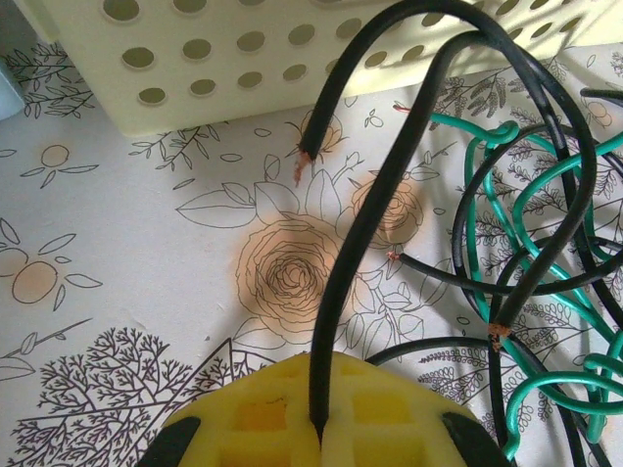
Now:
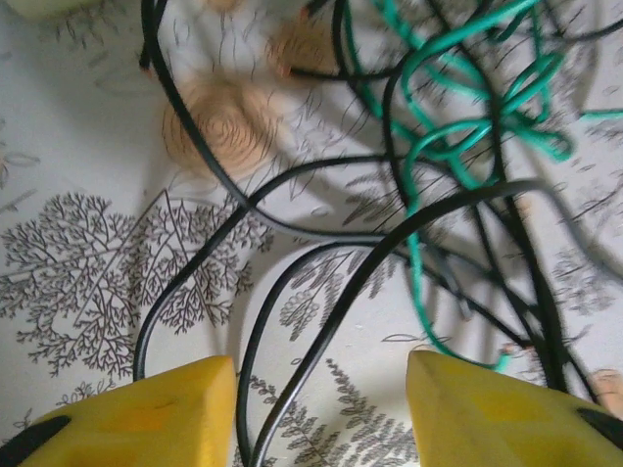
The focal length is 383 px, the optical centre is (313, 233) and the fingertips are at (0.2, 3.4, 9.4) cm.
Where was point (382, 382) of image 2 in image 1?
out of view
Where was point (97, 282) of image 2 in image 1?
[136, 441]
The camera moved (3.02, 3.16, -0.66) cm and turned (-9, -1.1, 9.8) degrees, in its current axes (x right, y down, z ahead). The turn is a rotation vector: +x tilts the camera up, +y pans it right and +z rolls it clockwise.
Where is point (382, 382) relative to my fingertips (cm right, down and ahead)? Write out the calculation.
Same point in image 1: out of view, so can't triangulate
Depth ~ 12.1 cm
Right of the camera = (x - centre x) * depth / focal length = (382 - 313) * 12.1 / 383 = 2.2 cm
Down from the camera = (y - centre y) * depth / focal length = (382 - 233) * 12.1 / 383 = 4.7 cm
Offset = (right, down, depth) - fingertips = (2.2, 4.7, 12.1) - (0.2, 3.4, 9.4) = (2.0, 1.3, 2.7) cm
Between the fingers? no
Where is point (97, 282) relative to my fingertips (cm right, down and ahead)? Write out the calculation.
Same point in image 1: (136, 441)
Lens distortion: small
Without the rotation = (136, 441) rotated by (9, 1.1, -9.8) degrees = (187, 391)
Parallax in y = 391 - 282 = 109 px
Pixels from centre = 391 - 233 = 158 px
Depth = (focal length * move down - pixels from centre * move ahead) / parallax = (383 * 3.16 - 158 * (-0.66)) / 109 = (1210.28 - (-104.28)) / 109 = 1314.56 / 109 = 12.1 cm
Right of the camera = (x - centre x) * depth / focal length = (97 - 313) * 12.1 / 383 = -6.8 cm
Down from the camera = (y - centre y) * depth / focal length = (282 - 233) * 12.1 / 383 = 1.5 cm
Offset = (right, down, depth) - fingertips = (-6.8, 1.5, 12.1) - (0.2, 3.4, 9.4) = (-7.0, -1.9, 2.7) cm
Between the fingers? no
